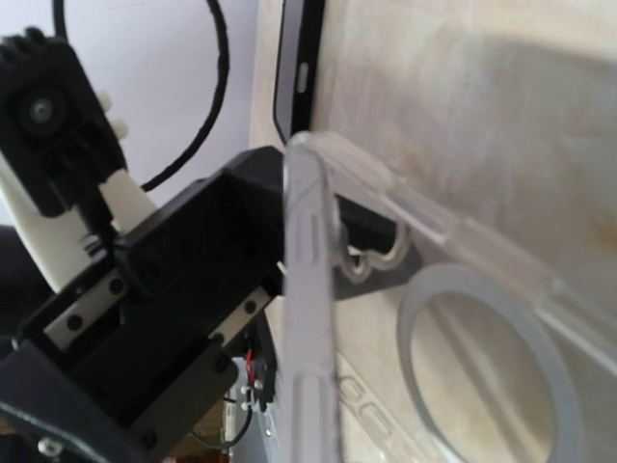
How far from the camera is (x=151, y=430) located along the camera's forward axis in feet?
0.532

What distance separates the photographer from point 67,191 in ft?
0.471

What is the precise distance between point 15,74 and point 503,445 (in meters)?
0.168

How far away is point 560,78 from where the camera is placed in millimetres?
102

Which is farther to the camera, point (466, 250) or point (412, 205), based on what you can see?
point (412, 205)

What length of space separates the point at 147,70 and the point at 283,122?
1.137 feet

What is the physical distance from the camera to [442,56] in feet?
0.505

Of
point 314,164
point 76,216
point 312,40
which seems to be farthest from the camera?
point 312,40

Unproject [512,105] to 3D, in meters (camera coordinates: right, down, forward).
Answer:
(0.054, -0.033, 0.120)

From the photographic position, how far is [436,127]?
16.0 centimetres

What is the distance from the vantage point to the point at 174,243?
0.547 ft

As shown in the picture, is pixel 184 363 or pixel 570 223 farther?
pixel 184 363

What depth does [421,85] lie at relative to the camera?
169 millimetres

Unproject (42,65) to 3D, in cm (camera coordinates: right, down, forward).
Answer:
(-7.5, -4.8, 12.8)

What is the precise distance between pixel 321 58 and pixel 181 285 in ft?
0.604

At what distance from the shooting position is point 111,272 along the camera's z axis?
0.542 feet

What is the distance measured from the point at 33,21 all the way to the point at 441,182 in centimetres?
59.8

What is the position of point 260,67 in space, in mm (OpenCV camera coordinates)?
(-48, -183, 530)

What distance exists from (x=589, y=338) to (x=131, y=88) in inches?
24.62

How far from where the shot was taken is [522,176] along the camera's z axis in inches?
4.62

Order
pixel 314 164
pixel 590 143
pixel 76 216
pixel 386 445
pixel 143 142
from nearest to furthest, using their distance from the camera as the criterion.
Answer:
pixel 590 143 < pixel 314 164 < pixel 76 216 < pixel 386 445 < pixel 143 142

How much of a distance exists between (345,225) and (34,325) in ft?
0.354

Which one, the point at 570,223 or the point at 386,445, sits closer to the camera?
the point at 570,223
